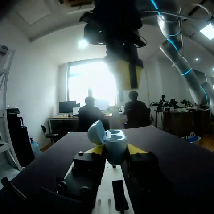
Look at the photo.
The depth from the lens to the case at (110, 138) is 10cm.
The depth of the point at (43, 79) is 202cm.
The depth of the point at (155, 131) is 54cm.
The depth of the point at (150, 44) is 200cm.
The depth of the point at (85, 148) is 40cm.
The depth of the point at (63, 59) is 252cm.
